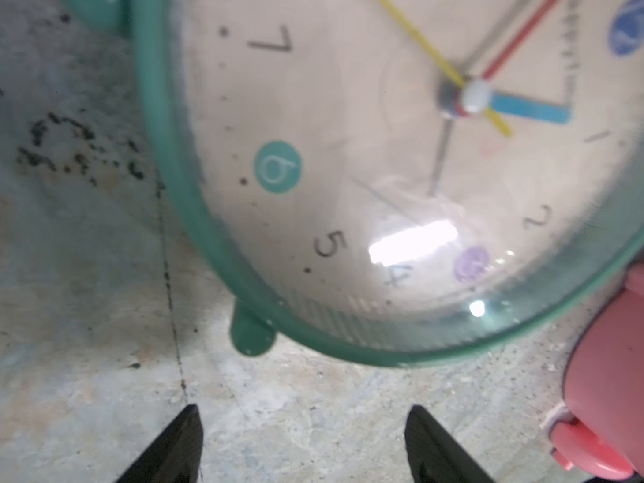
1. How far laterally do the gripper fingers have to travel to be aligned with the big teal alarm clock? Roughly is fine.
Right 3 cm
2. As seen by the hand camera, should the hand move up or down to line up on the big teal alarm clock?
Up
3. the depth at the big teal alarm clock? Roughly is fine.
~7 cm
